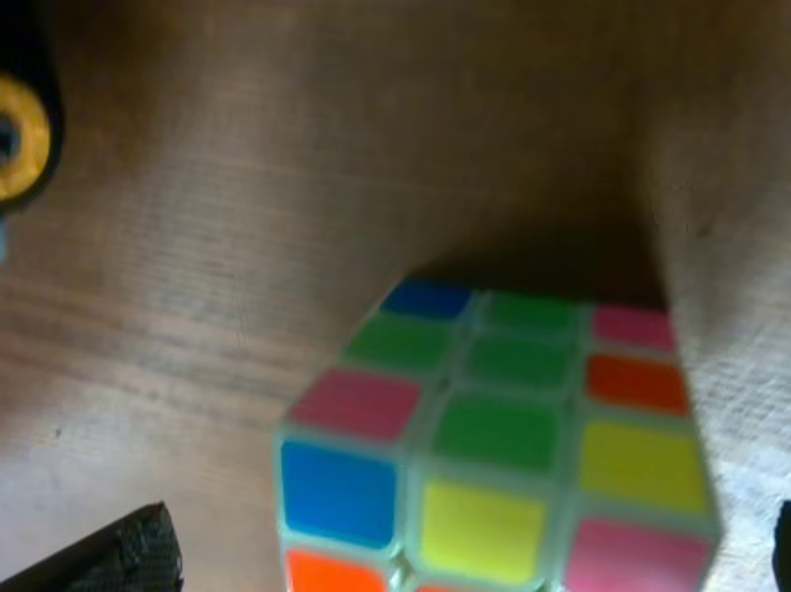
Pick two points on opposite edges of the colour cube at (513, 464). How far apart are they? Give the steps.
Real size ~ 5.4 cm
Edge pixels: (275, 464), (705, 464)
Size in pixels = 705 - 275 = 430 px
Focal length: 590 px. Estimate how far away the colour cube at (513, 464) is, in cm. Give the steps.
Distance = focal length * real size / size in pixels = 590 * 5.4 / 430 = 7.4 cm
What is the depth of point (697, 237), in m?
0.107
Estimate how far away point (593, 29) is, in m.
0.096
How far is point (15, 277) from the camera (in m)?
0.148
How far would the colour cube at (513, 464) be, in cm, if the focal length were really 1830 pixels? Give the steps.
Distance = focal length * real size / size in pixels = 1830 * 5.4 / 430 = 23.0 cm
